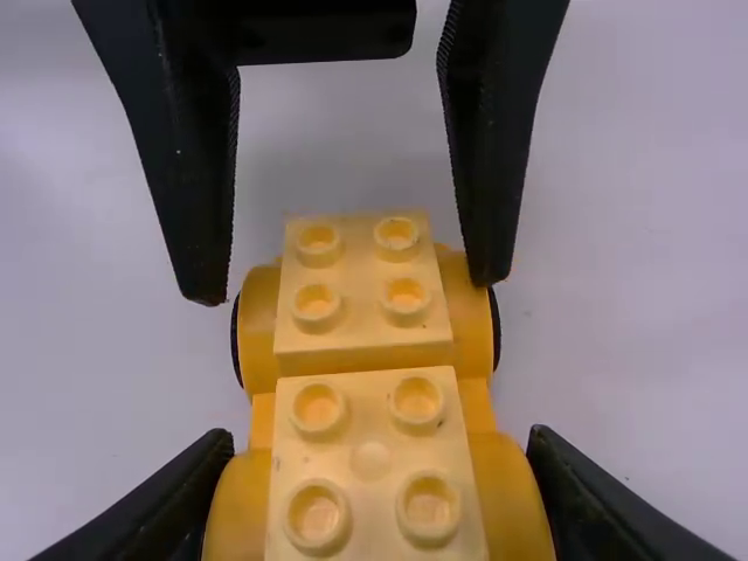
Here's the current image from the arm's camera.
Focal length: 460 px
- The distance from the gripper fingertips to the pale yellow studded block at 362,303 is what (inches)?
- roughly 1.3 in
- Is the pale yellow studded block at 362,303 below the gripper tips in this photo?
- no
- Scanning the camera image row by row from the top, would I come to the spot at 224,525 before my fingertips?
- no
